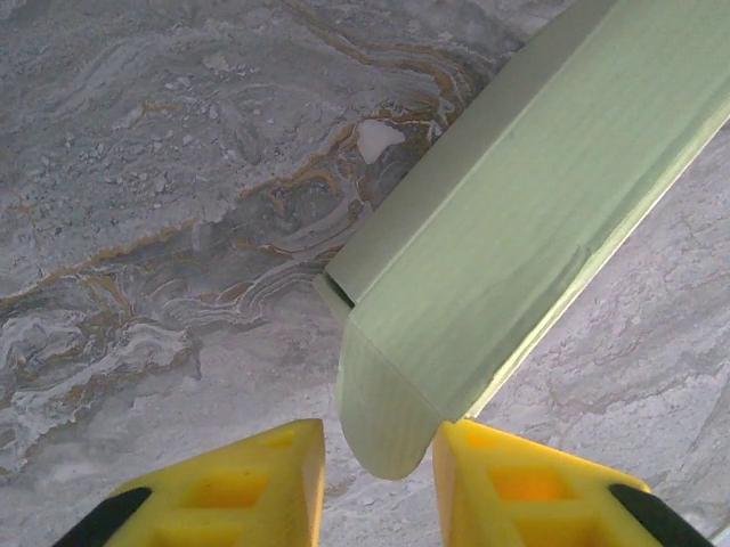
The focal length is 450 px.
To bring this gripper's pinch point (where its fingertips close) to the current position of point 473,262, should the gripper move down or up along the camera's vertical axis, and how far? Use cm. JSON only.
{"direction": "up", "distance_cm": 3.7}

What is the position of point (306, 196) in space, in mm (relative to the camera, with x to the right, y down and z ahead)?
(-29, -35, 202)

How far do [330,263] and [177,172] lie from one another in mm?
77

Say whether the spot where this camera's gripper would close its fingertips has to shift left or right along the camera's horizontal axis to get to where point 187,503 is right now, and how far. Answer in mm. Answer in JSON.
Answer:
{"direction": "left", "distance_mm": 27}

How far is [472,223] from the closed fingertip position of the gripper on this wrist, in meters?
0.051

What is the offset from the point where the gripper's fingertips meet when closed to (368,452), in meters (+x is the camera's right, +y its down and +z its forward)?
(-0.002, 0.007, 0.012)

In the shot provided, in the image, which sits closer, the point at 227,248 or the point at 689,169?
the point at 227,248

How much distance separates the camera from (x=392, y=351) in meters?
0.092

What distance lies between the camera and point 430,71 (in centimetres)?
20.5

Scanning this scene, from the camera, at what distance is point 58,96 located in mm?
182

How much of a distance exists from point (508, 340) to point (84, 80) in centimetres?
19.7

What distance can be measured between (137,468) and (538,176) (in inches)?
8.17

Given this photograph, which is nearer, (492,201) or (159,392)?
(492,201)

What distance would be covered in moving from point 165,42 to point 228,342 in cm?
13.1

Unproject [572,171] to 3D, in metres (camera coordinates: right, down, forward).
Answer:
(0.042, -0.022, 0.093)

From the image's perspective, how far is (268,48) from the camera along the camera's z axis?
0.193m

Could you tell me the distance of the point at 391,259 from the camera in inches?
3.98

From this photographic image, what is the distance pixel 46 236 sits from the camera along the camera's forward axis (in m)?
0.186

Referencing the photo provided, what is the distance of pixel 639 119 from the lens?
9.2cm

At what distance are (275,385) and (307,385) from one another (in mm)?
15

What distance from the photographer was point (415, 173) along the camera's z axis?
0.639ft

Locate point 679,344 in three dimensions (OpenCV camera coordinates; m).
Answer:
(0.168, 0.038, 0.241)

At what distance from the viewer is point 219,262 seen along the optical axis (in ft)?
0.650

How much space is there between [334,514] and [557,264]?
0.609ft

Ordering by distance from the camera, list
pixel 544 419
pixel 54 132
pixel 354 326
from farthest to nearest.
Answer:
pixel 544 419, pixel 54 132, pixel 354 326

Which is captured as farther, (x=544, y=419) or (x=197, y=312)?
(x=544, y=419)

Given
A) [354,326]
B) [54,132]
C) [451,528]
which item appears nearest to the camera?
[451,528]
